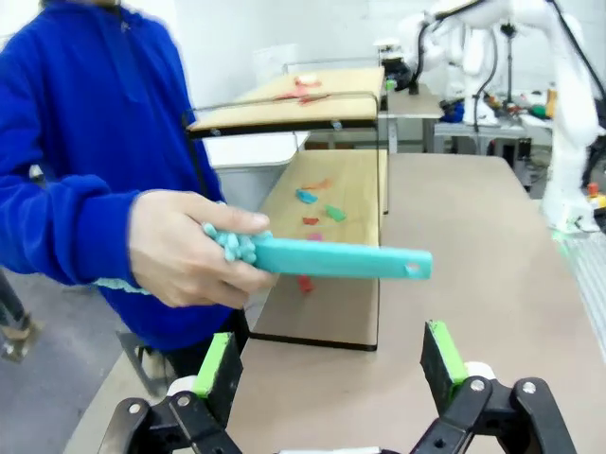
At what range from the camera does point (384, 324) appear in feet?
1.733

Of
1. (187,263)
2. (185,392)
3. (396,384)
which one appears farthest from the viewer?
(396,384)

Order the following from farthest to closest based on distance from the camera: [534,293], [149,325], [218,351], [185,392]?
[149,325] > [534,293] > [218,351] > [185,392]

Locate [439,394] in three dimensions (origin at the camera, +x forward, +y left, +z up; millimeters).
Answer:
(106, -47, -57)

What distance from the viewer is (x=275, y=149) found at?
1.272 metres

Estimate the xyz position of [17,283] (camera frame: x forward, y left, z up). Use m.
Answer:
(2.084, 2.377, -0.415)

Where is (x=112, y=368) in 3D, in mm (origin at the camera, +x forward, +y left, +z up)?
(1414, 957, -668)

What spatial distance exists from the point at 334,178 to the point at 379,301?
23.3 cm

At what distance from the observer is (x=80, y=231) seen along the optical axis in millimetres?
244

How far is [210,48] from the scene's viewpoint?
2057 millimetres

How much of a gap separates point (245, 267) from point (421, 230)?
0.558 metres

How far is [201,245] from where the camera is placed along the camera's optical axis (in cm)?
24.4

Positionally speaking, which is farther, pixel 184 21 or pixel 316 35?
pixel 316 35

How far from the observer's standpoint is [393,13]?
2890 mm

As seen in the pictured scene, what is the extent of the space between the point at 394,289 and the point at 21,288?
281.5 centimetres

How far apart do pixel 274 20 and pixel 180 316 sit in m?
3.365

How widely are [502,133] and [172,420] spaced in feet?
6.900

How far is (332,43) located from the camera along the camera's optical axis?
3.144 metres

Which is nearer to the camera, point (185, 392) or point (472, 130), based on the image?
point (185, 392)

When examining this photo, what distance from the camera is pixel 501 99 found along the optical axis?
1964mm

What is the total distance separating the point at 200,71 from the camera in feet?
6.474

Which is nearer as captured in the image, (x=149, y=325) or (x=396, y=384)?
(x=396, y=384)

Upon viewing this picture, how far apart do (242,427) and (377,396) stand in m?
0.185
